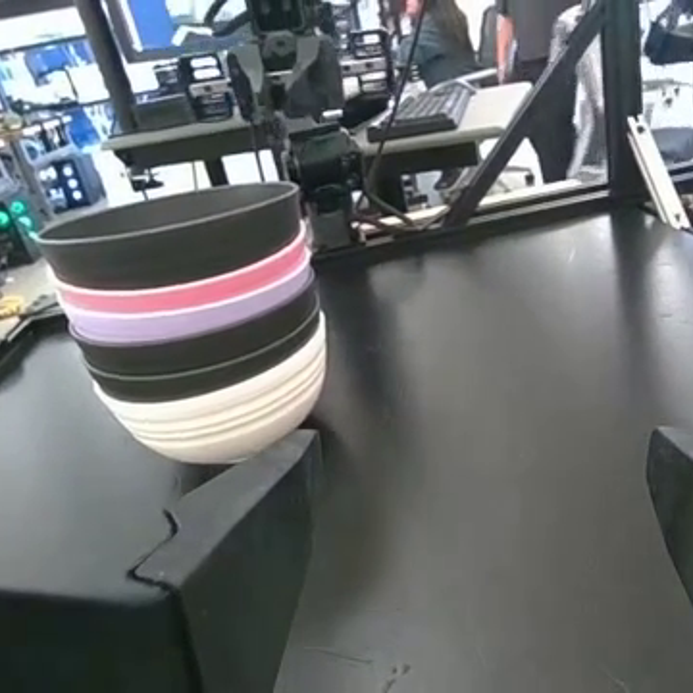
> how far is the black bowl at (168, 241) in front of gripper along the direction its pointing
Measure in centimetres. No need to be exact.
The black bowl at (168, 241) is 22 cm ahead.
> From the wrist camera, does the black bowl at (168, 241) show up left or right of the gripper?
The black bowl at (168, 241)? left.
